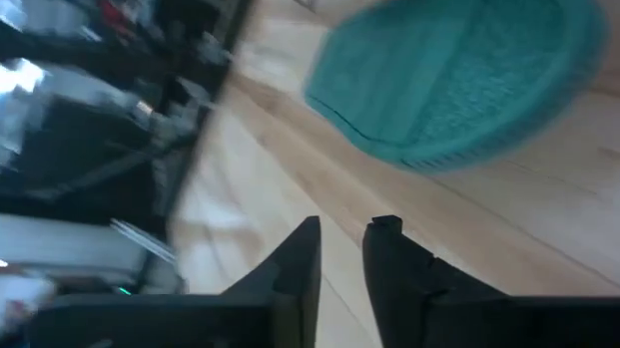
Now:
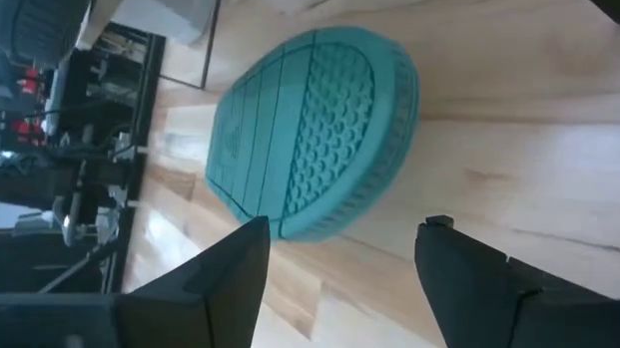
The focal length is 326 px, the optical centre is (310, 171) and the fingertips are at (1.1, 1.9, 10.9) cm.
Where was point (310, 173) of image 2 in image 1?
[449, 108]
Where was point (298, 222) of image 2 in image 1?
[423, 151]
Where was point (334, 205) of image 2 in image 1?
[470, 143]
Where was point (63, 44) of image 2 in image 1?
out of view
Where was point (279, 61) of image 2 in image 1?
out of view
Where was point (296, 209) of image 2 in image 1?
[423, 139]
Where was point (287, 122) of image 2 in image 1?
[431, 56]
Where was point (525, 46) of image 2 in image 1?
out of view
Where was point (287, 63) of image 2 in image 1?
out of view
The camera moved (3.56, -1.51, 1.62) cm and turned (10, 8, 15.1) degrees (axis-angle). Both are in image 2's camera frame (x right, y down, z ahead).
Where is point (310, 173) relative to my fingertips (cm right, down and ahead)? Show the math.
In image 1: (449, 108)
Lens distortion: small
With the camera's turn undone = (449, 108) rotated by (-10, -8, -15.1) degrees = (383, 141)
Disparity in x = 383 - 310 = 73 px
Pixels from centre = 383 - 310 = 73 px
Depth = (focal length · move right - pixels from centre · move ahead) / disparity = (326 · 3.56 - 73 · 1.62) / 73 = (1160.56 - 118.26) / 73 = 1042.3 / 73 = 14.3 cm
Right of the camera = (x - centre x) · depth / focal length = (310 - 310) · 14.3 / 326 = 0.0 cm
Down from the camera = (y - centre y) · depth / focal length = (173 - 171) · 14.3 / 326 = 0.1 cm
Offset = (right, down, depth) - fingertips = (0.0, 0.1, 14.3) - (1.1, 1.9, 10.9) = (-1.1, -1.8, 3.4) cm
Is that point where the fingertips would close? no
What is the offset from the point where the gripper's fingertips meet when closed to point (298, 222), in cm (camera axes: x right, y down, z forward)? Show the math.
In image 1: (423, 151)
Lens distortion: small
With the camera's turn undone = (423, 151) rotated by (-10, -8, -15.1) degrees = (373, 185)
Disparity in x = 373 - 298 = 75 px
Pixels from centre = 373 - 310 = 63 px
Depth = (focal length · move right - pixels from centre · move ahead) / disparity = (326 · 3.56 - 63 · 1.62) / 75 = (1160.56 - 102.06) / 75 = 1058.5 / 75 = 14.1 cm
Right of the camera = (x - centre x) · depth / focal length = (298 - 310) · 14.1 / 326 = -0.5 cm
Down from the camera = (y - centre y) · depth / focal length = (222 - 171) · 14.1 / 326 = 2.2 cm
Offset = (right, down, depth) - fingertips = (-0.5, 2.2, 14.1) - (1.1, 1.9, 10.9) = (-1.6, 0.3, 3.2) cm
Is that point where the fingertips would close? no
